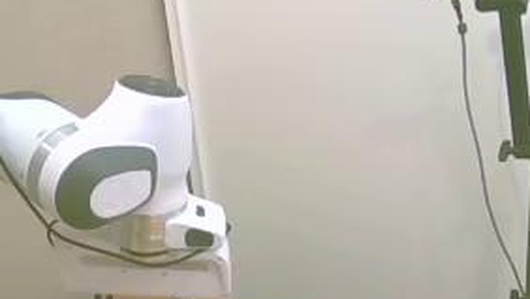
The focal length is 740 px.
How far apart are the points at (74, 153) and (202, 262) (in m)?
0.218
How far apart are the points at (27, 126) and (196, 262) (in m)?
0.235
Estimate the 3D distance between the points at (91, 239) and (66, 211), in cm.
13.8
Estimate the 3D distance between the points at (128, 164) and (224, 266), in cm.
18.5
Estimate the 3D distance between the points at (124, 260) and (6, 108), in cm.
20.8
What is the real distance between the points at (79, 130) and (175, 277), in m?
0.219
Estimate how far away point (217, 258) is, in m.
0.796
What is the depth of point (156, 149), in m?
0.713
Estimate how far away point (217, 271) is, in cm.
81.2
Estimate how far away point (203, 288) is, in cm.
82.5
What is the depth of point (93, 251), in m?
0.801
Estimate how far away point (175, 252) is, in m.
0.791
